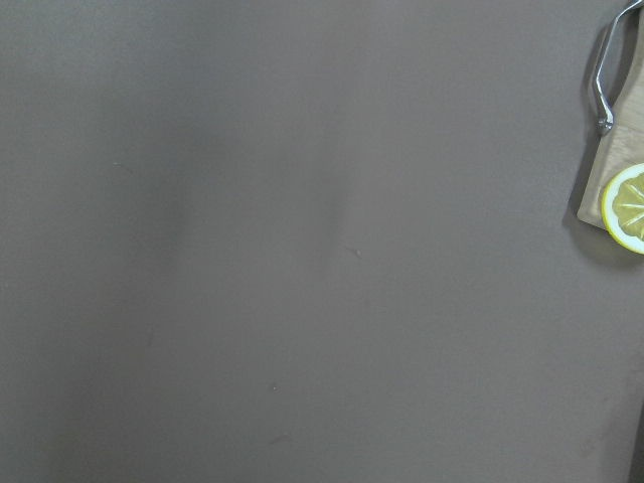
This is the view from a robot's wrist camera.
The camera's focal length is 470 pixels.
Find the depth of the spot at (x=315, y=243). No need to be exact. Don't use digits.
three hundred five millimetres
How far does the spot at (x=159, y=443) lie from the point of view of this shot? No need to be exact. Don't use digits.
two hundred eighty-six millimetres
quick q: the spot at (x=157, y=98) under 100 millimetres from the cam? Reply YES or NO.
NO
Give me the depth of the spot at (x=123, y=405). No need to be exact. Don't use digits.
two hundred ninety millimetres
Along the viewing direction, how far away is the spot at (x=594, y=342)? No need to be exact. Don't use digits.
two hundred ninety-two millimetres
